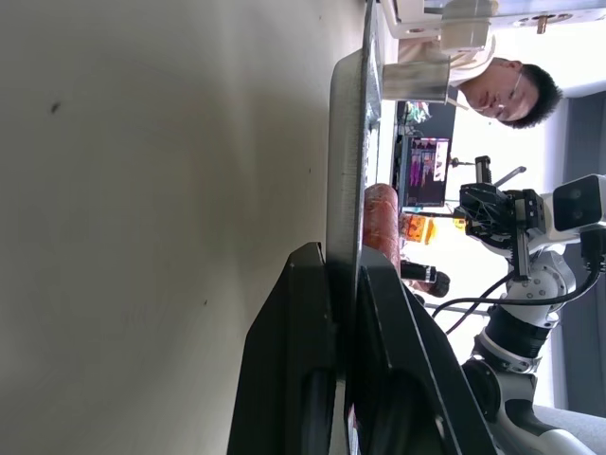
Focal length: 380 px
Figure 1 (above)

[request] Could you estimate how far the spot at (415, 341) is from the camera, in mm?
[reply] That's 60 millimetres.
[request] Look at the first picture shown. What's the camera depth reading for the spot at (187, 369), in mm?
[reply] I'd estimate 91 millimetres.
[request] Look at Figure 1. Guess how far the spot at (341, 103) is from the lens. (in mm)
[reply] Approximately 72 millimetres.
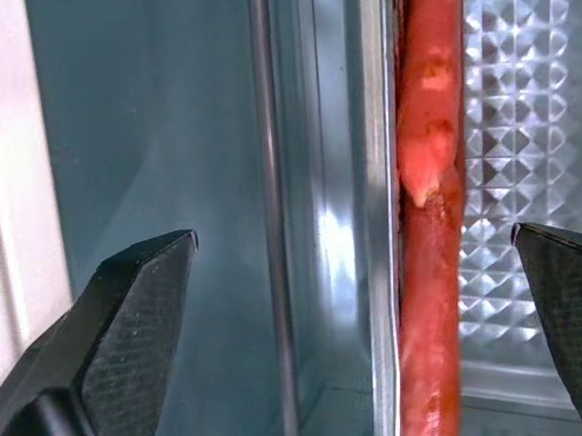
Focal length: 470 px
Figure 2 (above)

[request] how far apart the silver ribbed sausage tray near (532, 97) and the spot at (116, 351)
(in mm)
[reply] Around 228 millimetres.
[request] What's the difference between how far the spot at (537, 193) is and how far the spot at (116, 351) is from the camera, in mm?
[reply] Just about 164 millimetres.
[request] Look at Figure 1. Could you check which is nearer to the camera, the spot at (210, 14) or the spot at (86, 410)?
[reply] The spot at (86, 410) is in front.
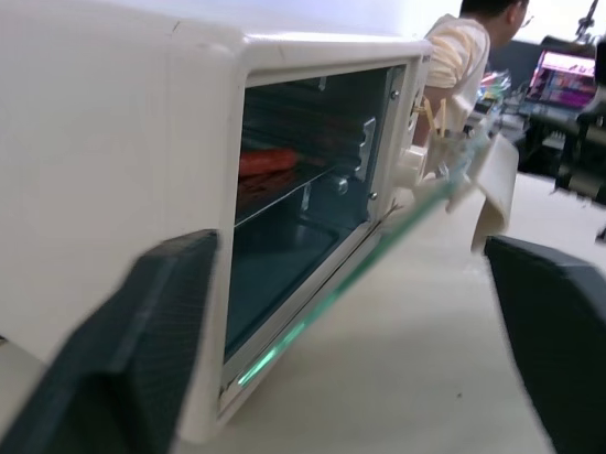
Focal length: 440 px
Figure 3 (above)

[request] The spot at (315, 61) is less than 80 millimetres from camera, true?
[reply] No
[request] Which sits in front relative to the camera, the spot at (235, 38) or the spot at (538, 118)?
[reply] Looks like the spot at (235, 38).
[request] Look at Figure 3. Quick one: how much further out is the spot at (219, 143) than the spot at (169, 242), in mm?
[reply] The spot at (219, 143) is farther by 35 millimetres.
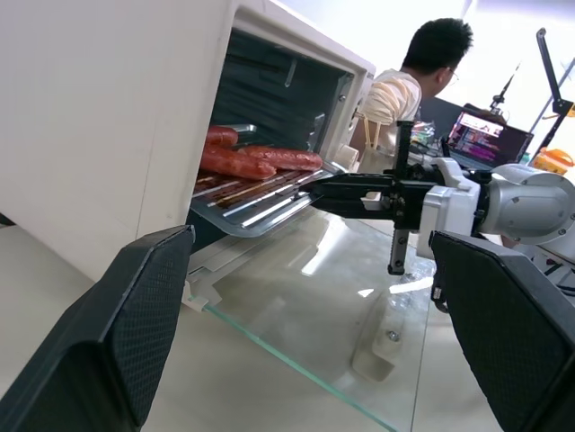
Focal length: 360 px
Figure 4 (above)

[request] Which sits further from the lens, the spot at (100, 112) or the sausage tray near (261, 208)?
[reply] The more distant is the sausage tray near (261, 208).
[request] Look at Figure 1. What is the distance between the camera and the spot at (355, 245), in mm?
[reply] Estimated at 70 millimetres.
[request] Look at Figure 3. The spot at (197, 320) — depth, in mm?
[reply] 89 millimetres from the camera.
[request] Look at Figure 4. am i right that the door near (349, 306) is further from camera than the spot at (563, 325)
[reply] Yes
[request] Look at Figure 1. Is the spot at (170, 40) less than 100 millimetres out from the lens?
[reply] Yes
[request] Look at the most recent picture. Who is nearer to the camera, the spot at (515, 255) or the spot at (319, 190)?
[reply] It's the spot at (515, 255).
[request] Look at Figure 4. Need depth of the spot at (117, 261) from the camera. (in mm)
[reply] Depth: 73 millimetres.
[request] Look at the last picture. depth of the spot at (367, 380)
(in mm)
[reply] Approximately 242 millimetres.
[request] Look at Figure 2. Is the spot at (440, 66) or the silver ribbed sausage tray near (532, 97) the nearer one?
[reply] Closer: the spot at (440, 66)
